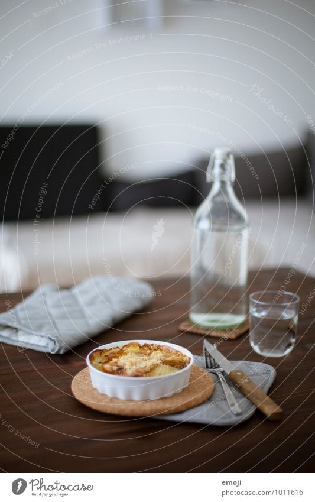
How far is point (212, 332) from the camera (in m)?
0.72
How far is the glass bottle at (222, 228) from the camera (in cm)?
76.7
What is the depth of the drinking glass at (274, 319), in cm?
65.8
